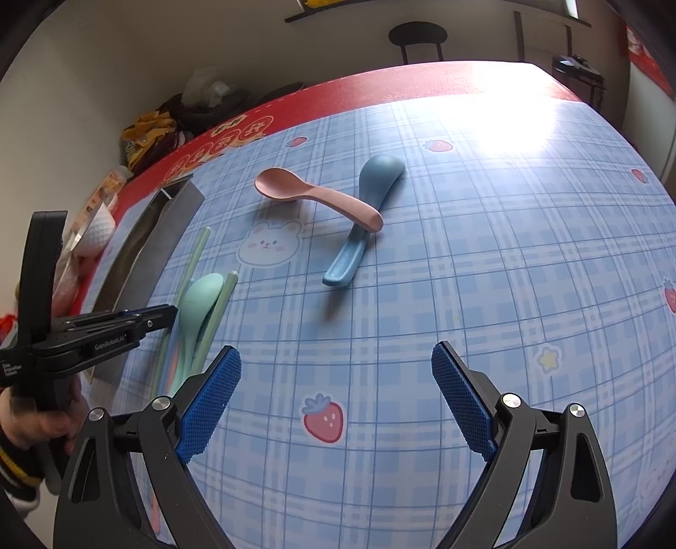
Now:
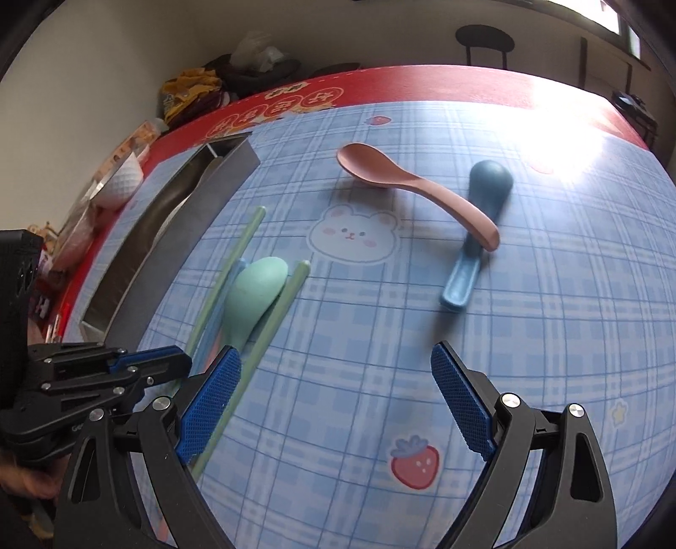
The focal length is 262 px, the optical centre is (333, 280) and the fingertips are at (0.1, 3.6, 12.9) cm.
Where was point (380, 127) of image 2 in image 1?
[297, 148]
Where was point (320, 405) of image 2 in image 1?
[249, 378]
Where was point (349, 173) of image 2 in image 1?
[264, 195]
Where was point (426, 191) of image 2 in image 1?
[317, 197]
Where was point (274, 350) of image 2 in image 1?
[216, 343]
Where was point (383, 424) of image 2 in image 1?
[294, 387]
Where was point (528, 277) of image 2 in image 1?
[414, 247]
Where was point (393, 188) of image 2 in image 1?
[299, 199]
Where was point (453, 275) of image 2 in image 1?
[336, 259]
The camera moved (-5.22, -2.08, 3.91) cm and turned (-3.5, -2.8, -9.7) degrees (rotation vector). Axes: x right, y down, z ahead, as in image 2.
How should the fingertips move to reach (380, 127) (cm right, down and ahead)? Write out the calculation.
Same point in image 1: (297, 148)
Lens distortion: too large to triangulate
Depth by eye ≈ 24.7 cm
Right of the camera ≈ 5.1 cm
Down from the camera ≈ -16.7 cm
From the fingertips = (right, down, depth) - fingertips = (5.1, -16.7, 24.7) - (0.1, 3.6, 12.9) = (5.0, -20.3, 11.8) cm
If I closed now, would that point be between the fingertips? no
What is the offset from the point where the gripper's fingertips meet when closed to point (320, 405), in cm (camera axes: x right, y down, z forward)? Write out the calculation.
Same point in image 1: (249, 378)
Lens distortion: too large to triangulate
Depth by eye ≈ 13.0 cm
Right of the camera ≈ -0.7 cm
Down from the camera ≈ 6.8 cm
From the fingertips = (right, down, depth) - fingertips = (-0.7, 6.8, 13.0) - (0.1, 3.6, 12.9) = (-0.8, 3.2, 0.1) cm
If I closed now, would that point be between the fingertips? no
